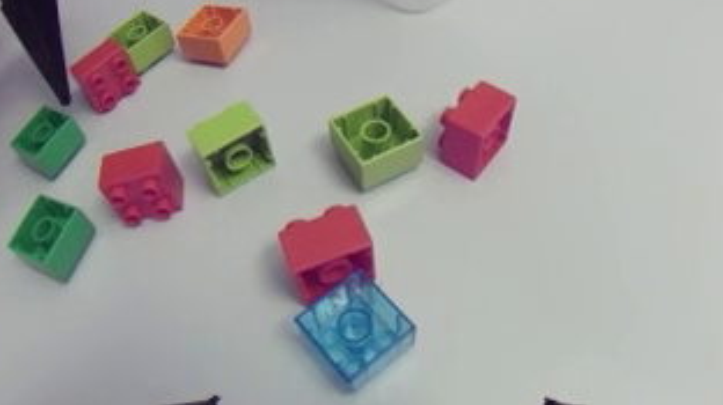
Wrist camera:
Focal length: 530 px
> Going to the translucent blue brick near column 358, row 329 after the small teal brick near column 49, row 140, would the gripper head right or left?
right
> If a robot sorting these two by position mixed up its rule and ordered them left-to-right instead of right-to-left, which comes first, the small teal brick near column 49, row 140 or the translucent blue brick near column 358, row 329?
the small teal brick
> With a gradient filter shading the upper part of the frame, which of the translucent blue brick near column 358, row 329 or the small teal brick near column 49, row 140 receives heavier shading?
the small teal brick
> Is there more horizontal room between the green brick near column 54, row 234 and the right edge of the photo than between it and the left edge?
yes
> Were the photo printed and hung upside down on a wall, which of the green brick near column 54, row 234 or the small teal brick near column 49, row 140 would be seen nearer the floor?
the small teal brick
